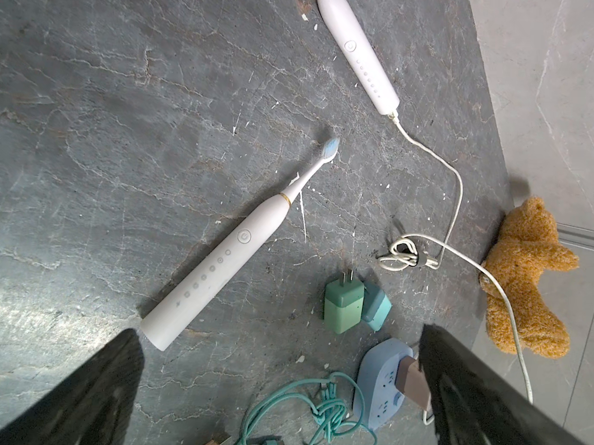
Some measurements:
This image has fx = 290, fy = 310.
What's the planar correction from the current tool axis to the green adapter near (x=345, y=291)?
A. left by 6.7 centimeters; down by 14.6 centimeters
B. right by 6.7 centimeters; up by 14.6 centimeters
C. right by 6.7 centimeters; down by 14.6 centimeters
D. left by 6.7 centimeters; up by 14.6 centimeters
C.
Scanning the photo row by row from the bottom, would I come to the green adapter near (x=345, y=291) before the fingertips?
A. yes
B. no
B.
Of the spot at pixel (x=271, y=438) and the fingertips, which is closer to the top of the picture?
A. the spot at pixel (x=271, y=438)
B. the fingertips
B.
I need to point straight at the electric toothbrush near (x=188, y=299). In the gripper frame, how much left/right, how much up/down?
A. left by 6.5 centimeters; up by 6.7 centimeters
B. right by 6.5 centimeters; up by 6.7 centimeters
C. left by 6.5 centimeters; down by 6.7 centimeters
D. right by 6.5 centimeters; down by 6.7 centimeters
C.
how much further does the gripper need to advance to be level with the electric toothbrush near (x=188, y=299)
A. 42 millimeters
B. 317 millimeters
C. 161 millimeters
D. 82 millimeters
D.
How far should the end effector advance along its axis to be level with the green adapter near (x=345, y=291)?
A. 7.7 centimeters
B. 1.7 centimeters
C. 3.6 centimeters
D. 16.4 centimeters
D.
